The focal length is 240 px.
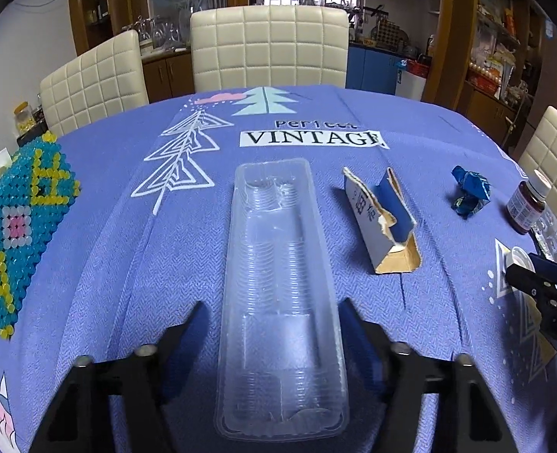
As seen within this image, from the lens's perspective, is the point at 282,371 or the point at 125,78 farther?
the point at 125,78

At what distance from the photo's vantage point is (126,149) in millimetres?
252

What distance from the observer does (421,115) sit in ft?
1.108

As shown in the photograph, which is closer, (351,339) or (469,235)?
(351,339)

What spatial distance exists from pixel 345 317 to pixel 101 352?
140 millimetres

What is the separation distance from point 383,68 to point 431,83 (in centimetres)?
124.2

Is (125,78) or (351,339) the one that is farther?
(125,78)

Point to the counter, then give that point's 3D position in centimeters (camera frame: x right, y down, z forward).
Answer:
(119, 249), at (-11.7, 1.5, 14.6)

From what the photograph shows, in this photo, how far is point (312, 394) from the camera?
89mm

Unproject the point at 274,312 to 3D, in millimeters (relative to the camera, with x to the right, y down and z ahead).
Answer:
(-2, 45, 119)

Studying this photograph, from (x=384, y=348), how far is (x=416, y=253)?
9.1 centimetres

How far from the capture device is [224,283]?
0.432ft

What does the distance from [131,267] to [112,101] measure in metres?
0.598

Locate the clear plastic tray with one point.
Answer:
(281, 288)

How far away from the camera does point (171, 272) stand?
136mm

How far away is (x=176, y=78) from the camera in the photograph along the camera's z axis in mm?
998

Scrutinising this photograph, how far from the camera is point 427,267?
137mm

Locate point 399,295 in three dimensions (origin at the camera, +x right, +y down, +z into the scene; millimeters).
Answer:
(74, 41, 125)

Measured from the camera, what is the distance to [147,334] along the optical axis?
10.8 centimetres
